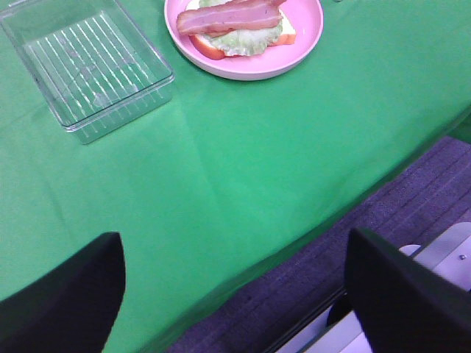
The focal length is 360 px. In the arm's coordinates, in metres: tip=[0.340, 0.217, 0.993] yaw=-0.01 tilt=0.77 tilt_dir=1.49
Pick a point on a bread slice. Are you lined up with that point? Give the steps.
Bread slice: pixel (200, 42)
Spot straight below the gripper: (210, 295)
Offset right in the picture: about -0.021 m
Offset up in the picture: about 0.304 m
Picture right, in the arm's axes = (cos(yaw), sin(yaw)) = (cos(-0.01), sin(-0.01)) = (1.000, -0.010)
Picture up, in the arm's axes = (-sin(yaw), cos(yaw)) = (0.010, 1.000)
Move = offset right * picture right + offset up * picture up = -0.021 * (1.000, -0.010) + 0.304 * (0.010, 1.000) = (-0.018, 0.304) m
Goal = tip + move = (0.340, 0.217) + (-0.018, 0.304) = (0.322, 0.521) m
Distance to move = sqrt((-0.018)^2 + 0.304^2) = 0.305 m
Lined up (within 0.02 m)? 0.305 >= 0.02, so no
